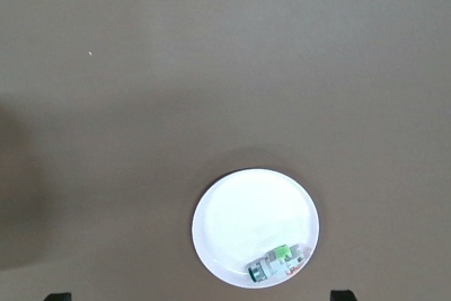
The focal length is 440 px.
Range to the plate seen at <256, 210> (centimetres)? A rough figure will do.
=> about 64 centimetres
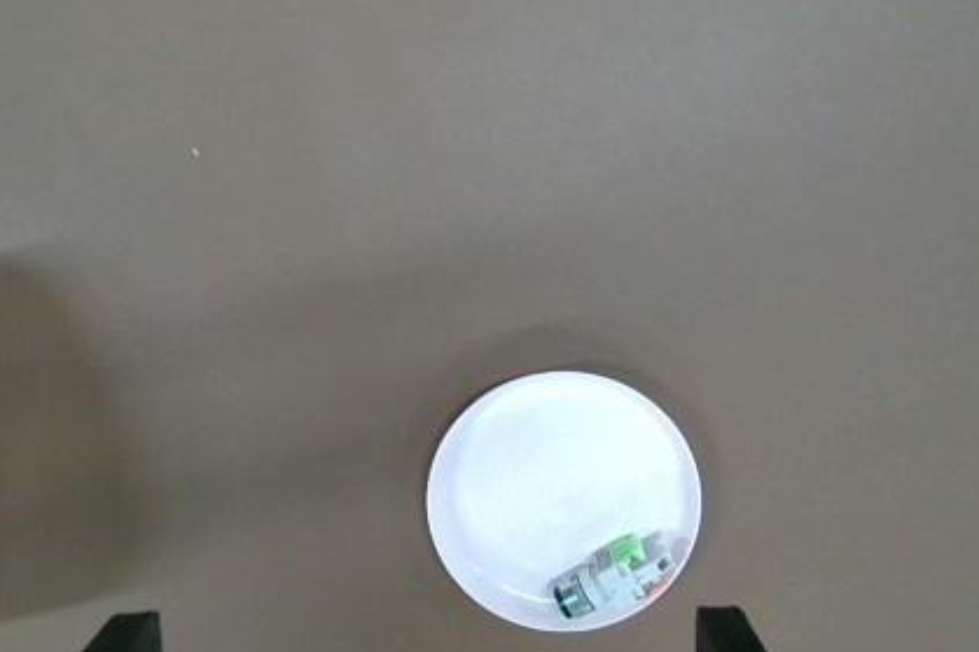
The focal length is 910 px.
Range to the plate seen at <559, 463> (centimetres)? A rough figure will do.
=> about 62 centimetres
